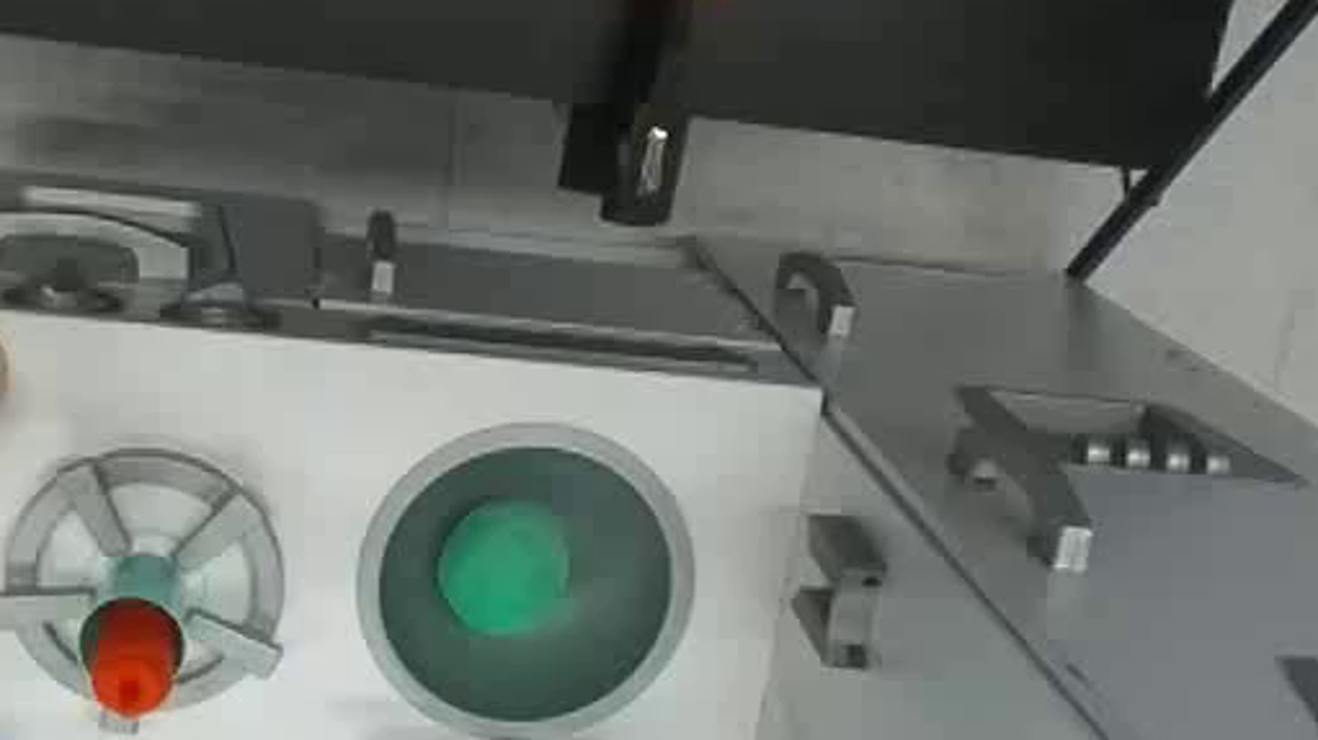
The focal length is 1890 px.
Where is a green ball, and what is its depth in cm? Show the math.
Position in the image: (509, 558)
Edge pixels: (502, 501), (502, 635)
Span in the image = 635 - 501 = 134 px
Physical span ≈ 6.8 cm
Depth = focal length · physical span / span in the image = 1890 · 6.8 / 134 = 95.9 cm
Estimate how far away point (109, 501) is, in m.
0.899
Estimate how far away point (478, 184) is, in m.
1.322
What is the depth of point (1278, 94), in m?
1.329
